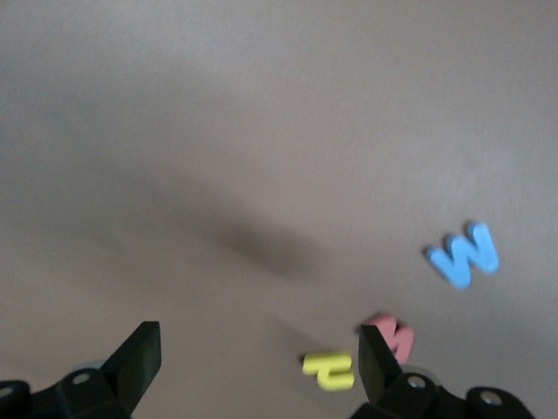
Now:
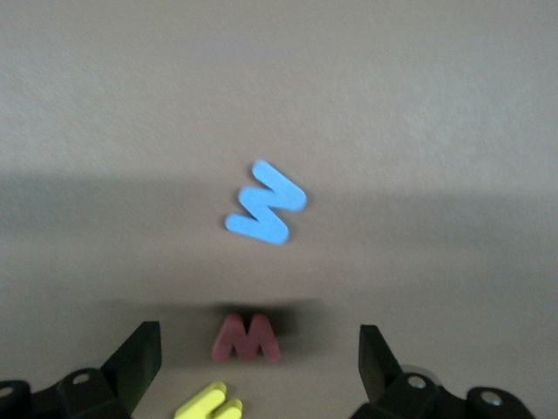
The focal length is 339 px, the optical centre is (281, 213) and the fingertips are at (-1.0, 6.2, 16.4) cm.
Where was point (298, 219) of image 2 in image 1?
[483, 277]
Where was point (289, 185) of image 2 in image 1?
[491, 251]
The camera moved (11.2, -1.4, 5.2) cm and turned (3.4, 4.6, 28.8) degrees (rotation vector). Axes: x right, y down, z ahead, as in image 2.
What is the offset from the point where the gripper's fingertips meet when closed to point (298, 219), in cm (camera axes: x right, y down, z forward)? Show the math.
In image 1: (483, 277)
Lens distortion: small
Corrected for the turn = (483, 277) rotated by (-3.4, -4.6, -28.8) degrees = (460, 199)
Disparity in x = 460 - 298 = 162 px
Pixels from centre = 460 - 281 = 179 px
Depth = (focal length · move right - pixels from centre · move ahead) / disparity = (339 · 11.2 - 179 · 5.2) / 162 = (3796.8 - 930.8) / 162 = 2866 / 162 = 17.7 cm
Right of the camera = (x - centre x) · depth / focal length = (298 - 281) · 17.7 / 339 = 0.9 cm
Down from the camera = (y - centre y) · depth / focal length = (219 - 213) · 17.7 / 339 = 0.3 cm
From the fingertips = (right, down, depth) - fingertips = (0.9, 0.3, 17.7) - (-1.0, 6.2, 16.4) = (1.9, -5.9, 1.3) cm
Between the fingers? no
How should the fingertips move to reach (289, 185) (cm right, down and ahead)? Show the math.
In image 1: (491, 251)
Lens distortion: small
Corrected for the turn = (491, 251) rotated by (-3.4, -4.6, -28.8) degrees = (453, 174)
Disparity in x = 453 - 289 = 164 px
Pixels from centre = 453 - 281 = 172 px
Depth = (focal length · move right - pixels from centre · move ahead) / disparity = (339 · 11.2 - 172 · 5.2) / 164 = (3796.8 - 894.4) / 164 = 2902.4 / 164 = 17.7 cm
Right of the camera = (x - centre x) · depth / focal length = (289 - 281) · 17.7 / 339 = 0.4 cm
Down from the camera = (y - centre y) · depth / focal length = (185 - 213) · 17.7 / 339 = -1.5 cm
From the fingertips = (right, down, depth) - fingertips = (0.4, -1.5, 17.7) - (-1.0, 6.2, 16.4) = (1.4, -7.7, 1.3) cm
Between the fingers? no
